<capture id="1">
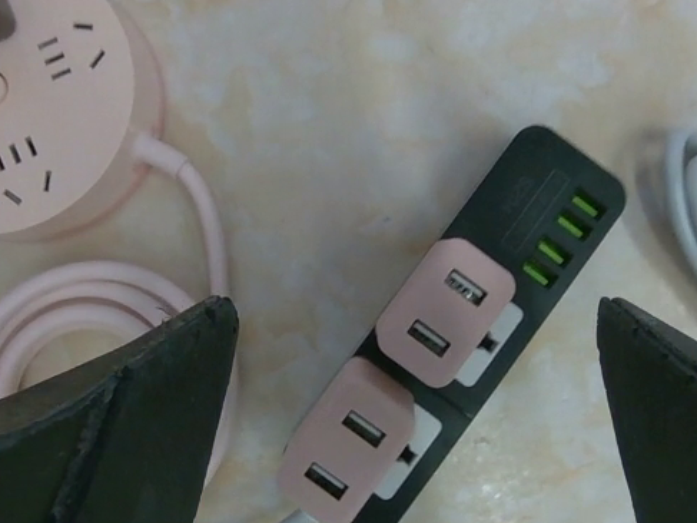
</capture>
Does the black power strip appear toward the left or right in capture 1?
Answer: right
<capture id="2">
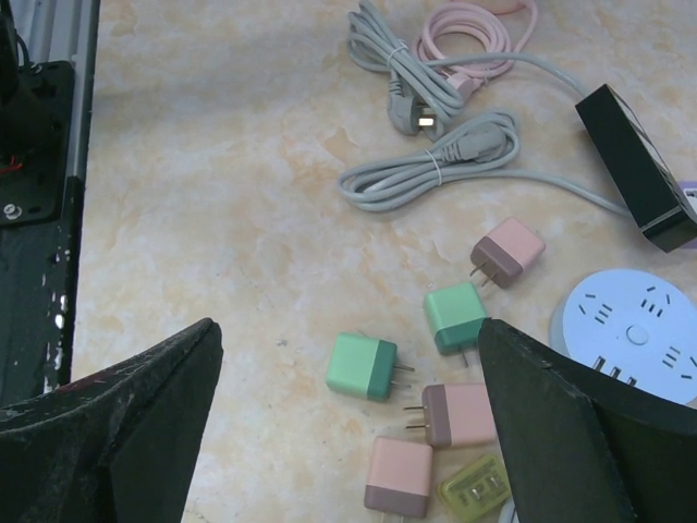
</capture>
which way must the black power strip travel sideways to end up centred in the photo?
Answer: left
